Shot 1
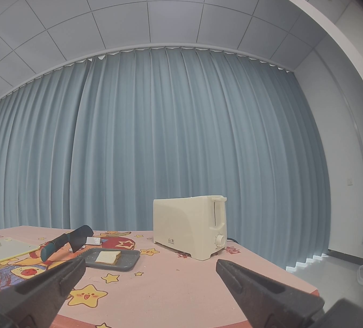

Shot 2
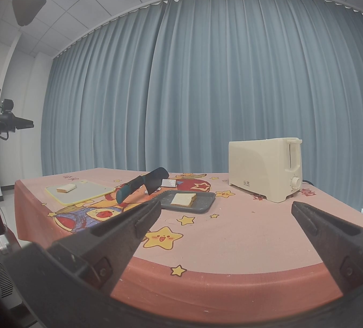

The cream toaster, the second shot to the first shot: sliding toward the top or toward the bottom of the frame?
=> Toward the bottom
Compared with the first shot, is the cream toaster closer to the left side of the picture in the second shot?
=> No
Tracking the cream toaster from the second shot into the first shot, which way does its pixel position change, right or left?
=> Left
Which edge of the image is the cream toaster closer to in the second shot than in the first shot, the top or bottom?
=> Top
